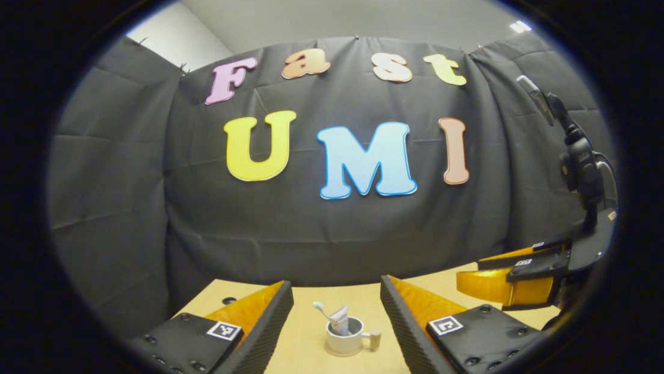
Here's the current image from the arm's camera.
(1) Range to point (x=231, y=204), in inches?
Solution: Roughly 30.5in.
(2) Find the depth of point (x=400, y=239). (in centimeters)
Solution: Roughly 79.9cm.
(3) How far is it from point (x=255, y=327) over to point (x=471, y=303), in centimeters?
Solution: Roughly 73.9cm.
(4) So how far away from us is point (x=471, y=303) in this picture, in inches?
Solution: Roughly 16.4in.
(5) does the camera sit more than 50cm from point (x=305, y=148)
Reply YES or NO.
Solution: YES.
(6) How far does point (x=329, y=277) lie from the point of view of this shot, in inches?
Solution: Roughly 30.7in.
